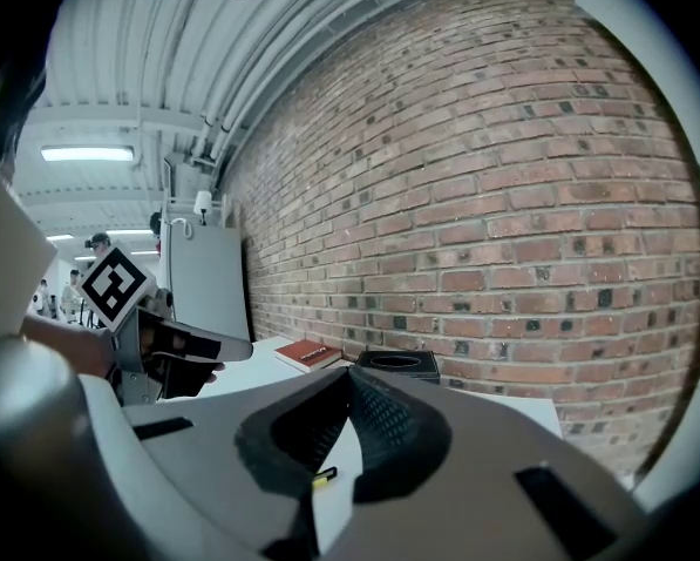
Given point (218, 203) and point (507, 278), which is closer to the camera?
point (507, 278)

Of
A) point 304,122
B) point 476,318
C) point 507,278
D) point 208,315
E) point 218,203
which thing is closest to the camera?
point 507,278

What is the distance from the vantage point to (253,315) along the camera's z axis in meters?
1.227

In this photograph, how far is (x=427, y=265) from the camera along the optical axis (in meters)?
0.441

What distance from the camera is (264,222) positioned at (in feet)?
3.343

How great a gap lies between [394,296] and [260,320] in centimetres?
101.5

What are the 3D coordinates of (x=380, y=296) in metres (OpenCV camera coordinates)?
(0.094, 0.049, 0.541)

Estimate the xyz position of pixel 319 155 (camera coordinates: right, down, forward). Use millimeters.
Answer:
(-134, -541, 666)

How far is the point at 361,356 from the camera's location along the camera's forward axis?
46.2 cm

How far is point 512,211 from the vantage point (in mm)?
295

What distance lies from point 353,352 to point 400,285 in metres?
0.313

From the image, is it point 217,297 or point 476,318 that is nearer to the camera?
point 476,318

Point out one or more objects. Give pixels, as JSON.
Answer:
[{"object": "knife", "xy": [323, 477]}]

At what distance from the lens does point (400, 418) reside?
0.062 metres

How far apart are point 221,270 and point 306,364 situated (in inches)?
36.48

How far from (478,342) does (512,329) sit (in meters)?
0.087

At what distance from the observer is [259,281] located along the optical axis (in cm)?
110.5

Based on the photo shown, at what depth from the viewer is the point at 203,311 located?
93.2 cm
